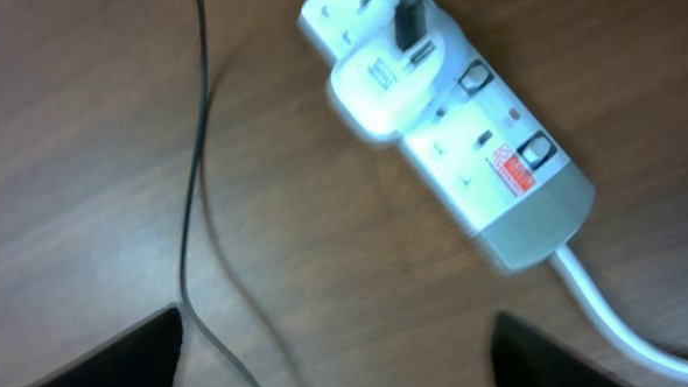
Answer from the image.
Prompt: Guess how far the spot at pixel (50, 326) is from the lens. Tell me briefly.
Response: Depth: 29.3 centimeters.

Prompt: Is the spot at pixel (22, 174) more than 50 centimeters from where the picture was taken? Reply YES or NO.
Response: NO

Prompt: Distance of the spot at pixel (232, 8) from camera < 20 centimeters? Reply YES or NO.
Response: NO

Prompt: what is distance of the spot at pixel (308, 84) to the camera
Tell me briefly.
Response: Depth: 26.1 centimeters.

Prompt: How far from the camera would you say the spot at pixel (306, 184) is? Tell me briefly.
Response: The depth is 26.0 centimeters.

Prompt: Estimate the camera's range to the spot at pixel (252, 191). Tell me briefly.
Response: Maybe 26.6 centimeters.

